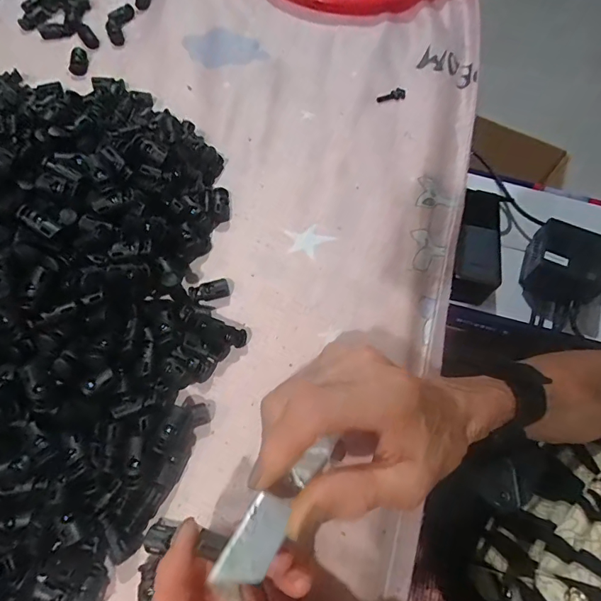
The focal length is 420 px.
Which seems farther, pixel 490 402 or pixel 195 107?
pixel 195 107

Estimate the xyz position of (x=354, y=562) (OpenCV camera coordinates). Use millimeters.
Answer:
(30, 145, 233)

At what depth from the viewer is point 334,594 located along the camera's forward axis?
0.224 m

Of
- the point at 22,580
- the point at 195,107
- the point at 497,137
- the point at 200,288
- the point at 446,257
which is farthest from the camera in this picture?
the point at 497,137

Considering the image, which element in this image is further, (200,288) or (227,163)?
(227,163)

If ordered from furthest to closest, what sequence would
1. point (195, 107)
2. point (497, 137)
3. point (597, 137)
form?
point (597, 137)
point (497, 137)
point (195, 107)

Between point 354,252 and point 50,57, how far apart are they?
0.347 metres

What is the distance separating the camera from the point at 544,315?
1.614ft

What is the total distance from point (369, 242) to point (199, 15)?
31.8 centimetres

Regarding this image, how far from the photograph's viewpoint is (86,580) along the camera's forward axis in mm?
215

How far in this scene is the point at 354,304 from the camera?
11.96 inches

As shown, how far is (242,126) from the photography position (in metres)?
0.373

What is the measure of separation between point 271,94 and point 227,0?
0.518 feet

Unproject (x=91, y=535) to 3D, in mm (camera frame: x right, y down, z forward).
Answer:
(-111, 125, 226)

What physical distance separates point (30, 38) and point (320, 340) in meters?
0.416

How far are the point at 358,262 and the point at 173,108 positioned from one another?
0.224 meters

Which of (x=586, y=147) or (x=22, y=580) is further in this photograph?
(x=586, y=147)

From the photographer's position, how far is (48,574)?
21.7 centimetres

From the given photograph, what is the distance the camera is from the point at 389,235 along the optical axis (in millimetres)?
334

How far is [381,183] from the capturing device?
0.356 metres

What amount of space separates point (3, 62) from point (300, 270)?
356 mm

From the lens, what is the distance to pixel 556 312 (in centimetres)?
48.7

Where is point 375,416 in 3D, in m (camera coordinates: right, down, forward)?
(0.033, 0.051, 0.184)
